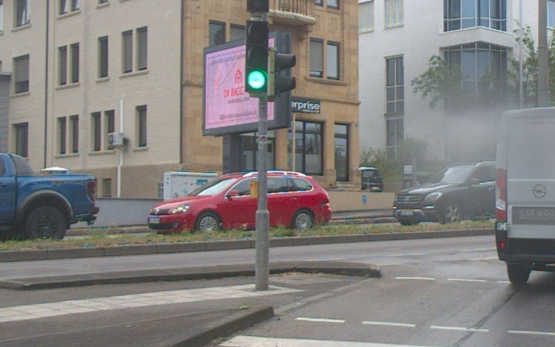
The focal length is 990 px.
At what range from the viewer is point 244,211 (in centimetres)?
2288

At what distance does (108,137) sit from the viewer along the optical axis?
153 ft

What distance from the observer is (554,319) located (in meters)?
9.58

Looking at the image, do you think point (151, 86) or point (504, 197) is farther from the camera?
point (151, 86)

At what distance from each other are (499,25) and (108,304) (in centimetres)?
4887

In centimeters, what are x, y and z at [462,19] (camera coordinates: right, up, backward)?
(1052, 841, -5579)

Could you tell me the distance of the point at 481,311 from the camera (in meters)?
10.2

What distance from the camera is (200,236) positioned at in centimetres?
1968

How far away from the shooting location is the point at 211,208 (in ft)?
74.8

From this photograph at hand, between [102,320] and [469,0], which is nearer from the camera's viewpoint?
[102,320]

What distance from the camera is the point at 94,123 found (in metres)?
47.5

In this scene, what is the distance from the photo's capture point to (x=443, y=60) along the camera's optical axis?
5258 cm

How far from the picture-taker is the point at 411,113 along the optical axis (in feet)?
188

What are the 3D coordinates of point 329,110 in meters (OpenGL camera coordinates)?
(2.45, 2.81, -46.79)

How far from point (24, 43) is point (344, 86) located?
17.0 meters

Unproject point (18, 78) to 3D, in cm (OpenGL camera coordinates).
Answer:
(-1332, 468, -5344)

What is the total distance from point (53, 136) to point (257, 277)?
38.9 metres

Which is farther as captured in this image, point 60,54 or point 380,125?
point 380,125

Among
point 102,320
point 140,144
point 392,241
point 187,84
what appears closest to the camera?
point 102,320

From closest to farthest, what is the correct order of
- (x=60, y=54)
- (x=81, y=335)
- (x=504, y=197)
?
(x=81, y=335) < (x=504, y=197) < (x=60, y=54)

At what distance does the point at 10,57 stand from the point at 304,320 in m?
47.0

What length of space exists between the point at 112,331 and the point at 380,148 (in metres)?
51.2

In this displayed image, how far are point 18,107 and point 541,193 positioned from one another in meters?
44.6
